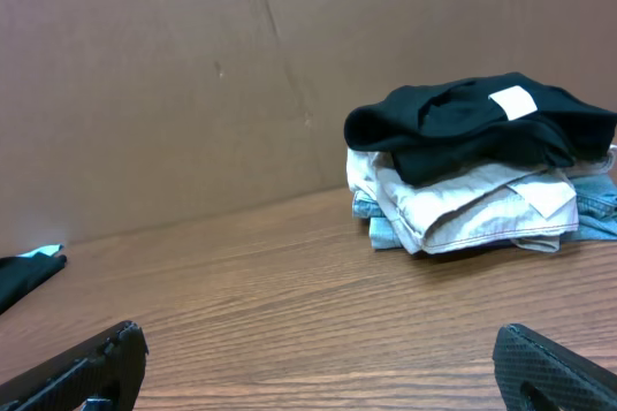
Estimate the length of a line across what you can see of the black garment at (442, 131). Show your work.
Real size ≈ 23.5 cm
Edge pixels: (348, 143), (608, 111)
Apparent size = sqrt((608 - 348)^2 + (143 - 111)^2) = 262 px
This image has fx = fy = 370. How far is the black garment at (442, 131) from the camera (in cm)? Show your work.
Distance from the camera = focal length * real size / apparent size = 370 * 23.5 / 262 = 33.2 cm
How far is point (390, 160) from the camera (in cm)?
41.2
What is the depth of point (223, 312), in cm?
42.8
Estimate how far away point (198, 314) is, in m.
0.437
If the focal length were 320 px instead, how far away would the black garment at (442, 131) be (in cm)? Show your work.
Distance from the camera = focal length * real size / apparent size = 320 * 23.5 / 262 = 28.7 cm
